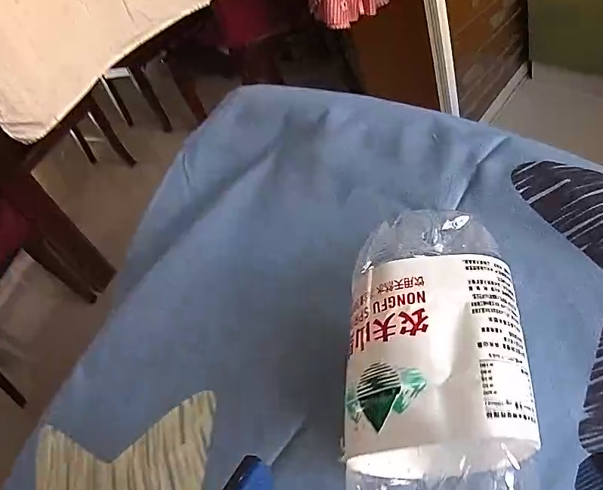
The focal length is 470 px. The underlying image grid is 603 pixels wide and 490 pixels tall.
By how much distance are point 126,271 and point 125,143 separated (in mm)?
2204

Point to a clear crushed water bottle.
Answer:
[437, 405]

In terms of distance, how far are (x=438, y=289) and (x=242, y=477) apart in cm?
8.6

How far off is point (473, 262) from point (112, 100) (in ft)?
8.063

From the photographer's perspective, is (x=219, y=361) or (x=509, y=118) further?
(x=509, y=118)

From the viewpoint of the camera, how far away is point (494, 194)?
216 millimetres

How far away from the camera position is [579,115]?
1312mm

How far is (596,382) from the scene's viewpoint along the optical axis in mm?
153

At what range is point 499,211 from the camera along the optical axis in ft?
0.693

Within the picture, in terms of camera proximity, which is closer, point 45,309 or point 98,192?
point 45,309

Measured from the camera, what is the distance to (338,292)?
0.229 m

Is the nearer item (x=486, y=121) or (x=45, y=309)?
(x=486, y=121)

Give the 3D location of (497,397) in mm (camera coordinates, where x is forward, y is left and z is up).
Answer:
(119, -55, -43)

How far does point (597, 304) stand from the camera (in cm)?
17.0

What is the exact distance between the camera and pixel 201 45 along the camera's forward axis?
168.0cm

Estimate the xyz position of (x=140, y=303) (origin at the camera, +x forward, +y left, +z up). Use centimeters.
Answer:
(28.7, 10.4, -3.2)

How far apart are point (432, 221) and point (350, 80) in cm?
171.1

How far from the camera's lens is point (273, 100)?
0.352 metres
